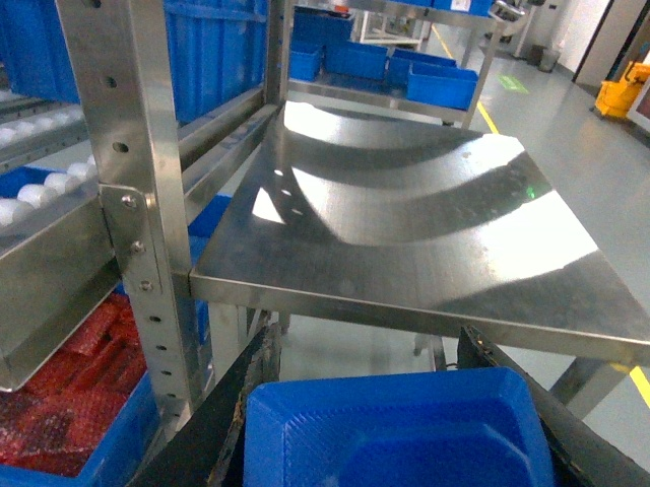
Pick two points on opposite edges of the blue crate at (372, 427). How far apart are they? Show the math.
Real span ≈ 4.6 cm
Edge pixels: (246, 427), (540, 427)
Apparent span = 540 − 246 = 294 px
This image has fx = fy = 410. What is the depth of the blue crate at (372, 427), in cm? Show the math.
Depth = focal length × real span / apparent span = 410 × 4.6 / 294 = 6.4 cm
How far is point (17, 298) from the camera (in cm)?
26.7
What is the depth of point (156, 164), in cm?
32.9
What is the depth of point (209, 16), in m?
0.642
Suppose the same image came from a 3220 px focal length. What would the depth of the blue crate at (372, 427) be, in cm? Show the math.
Depth = focal length × real span / apparent span = 3220 × 4.6 / 294 = 50.4 cm
